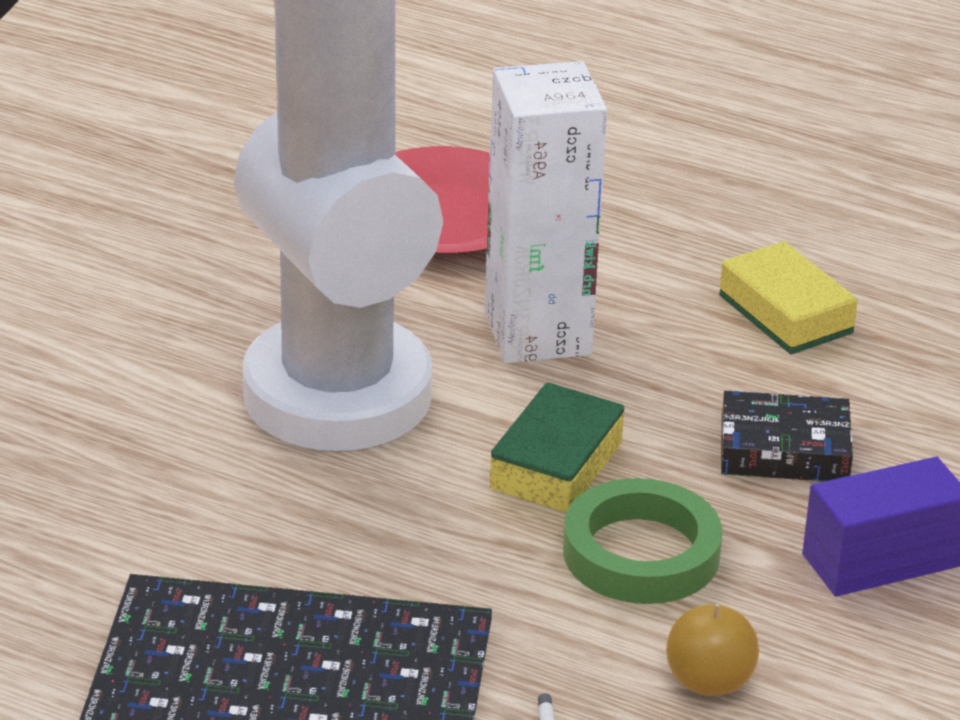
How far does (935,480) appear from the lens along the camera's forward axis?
1.897 m

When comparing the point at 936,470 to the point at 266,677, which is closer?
the point at 266,677

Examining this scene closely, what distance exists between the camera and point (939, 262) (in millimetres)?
2242

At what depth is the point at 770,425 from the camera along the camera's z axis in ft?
6.587

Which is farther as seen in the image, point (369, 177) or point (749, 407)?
point (749, 407)

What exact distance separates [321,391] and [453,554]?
176 mm

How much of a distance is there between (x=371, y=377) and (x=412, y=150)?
366mm

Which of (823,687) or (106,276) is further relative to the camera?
(106,276)

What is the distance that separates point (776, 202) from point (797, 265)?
0.152 metres

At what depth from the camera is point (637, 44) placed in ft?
8.304

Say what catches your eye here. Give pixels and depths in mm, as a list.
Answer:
- sponge (788, 297): 2133 mm

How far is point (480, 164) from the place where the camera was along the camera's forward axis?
2320 millimetres

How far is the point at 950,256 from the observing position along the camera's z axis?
7.381 ft

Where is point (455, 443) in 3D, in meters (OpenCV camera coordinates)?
(-0.018, 0.061, 2.022)

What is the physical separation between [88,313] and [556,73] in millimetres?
416

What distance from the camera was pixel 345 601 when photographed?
185.7cm

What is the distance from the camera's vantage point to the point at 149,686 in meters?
1.782

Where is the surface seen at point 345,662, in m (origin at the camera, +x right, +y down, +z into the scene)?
(-0.088, 0.198, 1.806)
